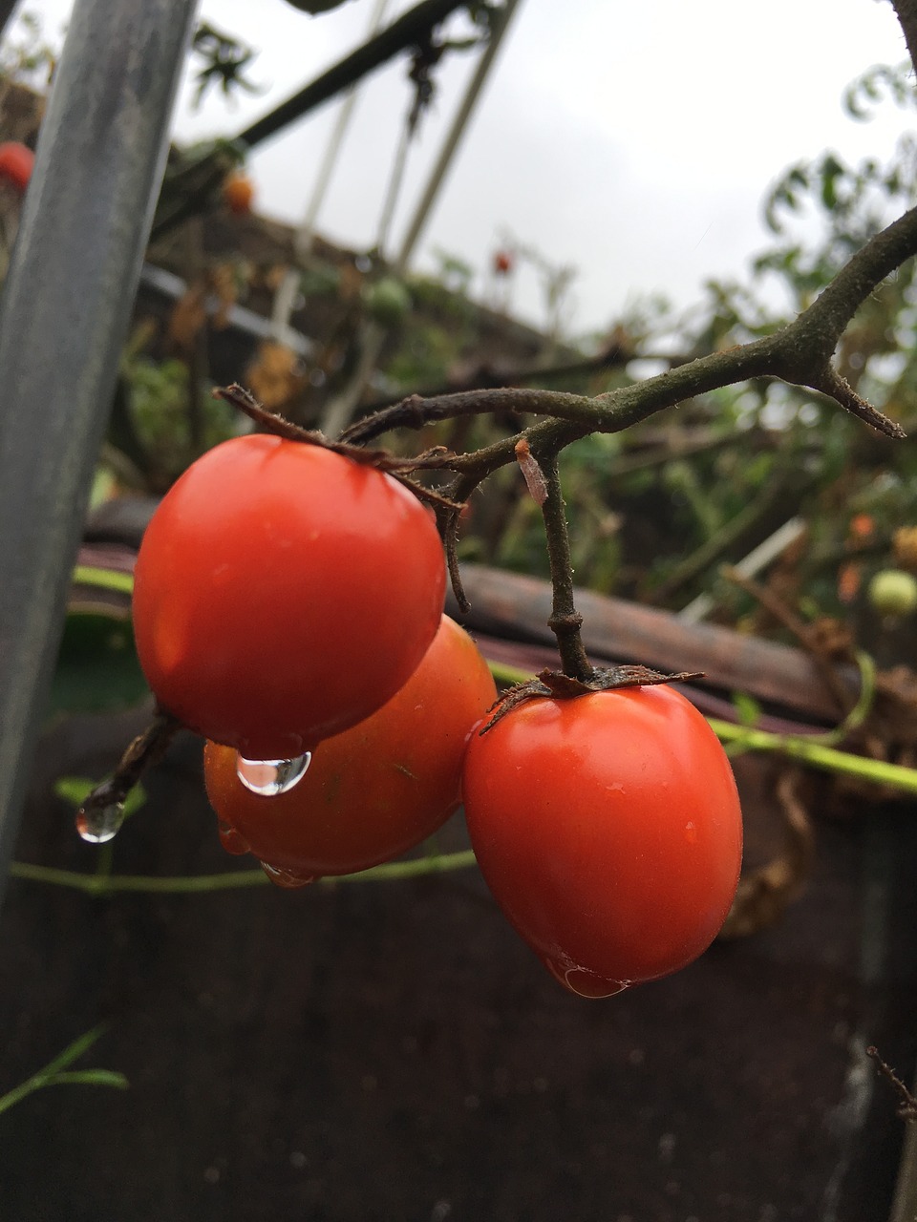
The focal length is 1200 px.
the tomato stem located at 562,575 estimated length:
26 mm
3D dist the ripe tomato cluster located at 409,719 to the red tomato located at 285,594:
30 mm
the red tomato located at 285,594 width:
31 mm
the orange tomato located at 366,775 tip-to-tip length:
37 mm
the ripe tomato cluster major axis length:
76 mm
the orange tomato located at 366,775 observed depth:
138 mm
